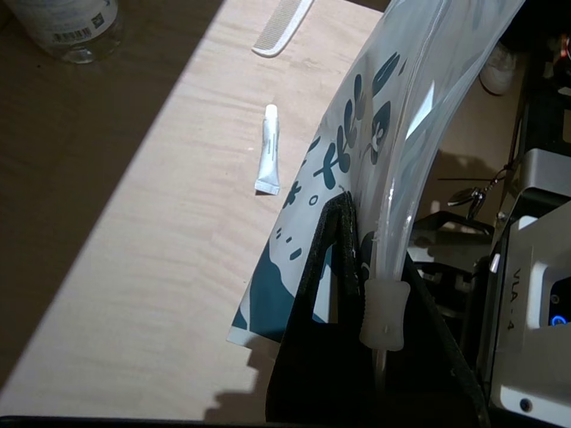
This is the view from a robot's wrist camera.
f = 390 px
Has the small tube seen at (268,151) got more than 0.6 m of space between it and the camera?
Nope.

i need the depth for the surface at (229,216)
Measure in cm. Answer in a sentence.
Relative to the camera, the surface at (229,216) sits at a depth of 28.5 cm.

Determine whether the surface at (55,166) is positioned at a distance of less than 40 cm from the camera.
Yep.

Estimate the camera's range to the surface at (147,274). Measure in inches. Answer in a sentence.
The camera is separated from the surface at (147,274) by 10.6 in.

